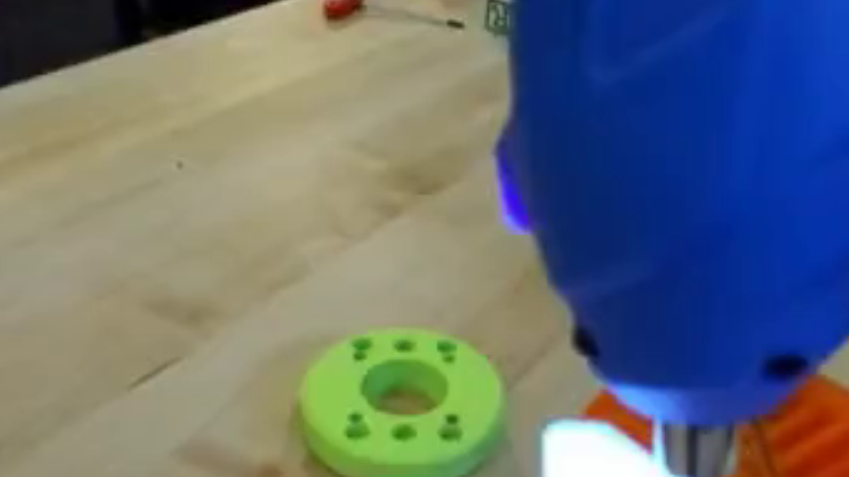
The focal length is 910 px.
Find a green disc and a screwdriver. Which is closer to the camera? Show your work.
Green disc: pixel (398, 400), depth ~ 41.6 cm
Screwdriver: pixel (348, 1), depth ~ 83.1 cm
Comparison: 41.6 < 83.1
Closer to the camera: green disc
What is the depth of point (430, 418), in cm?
38.4
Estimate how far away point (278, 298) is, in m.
0.476
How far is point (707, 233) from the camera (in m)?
0.124
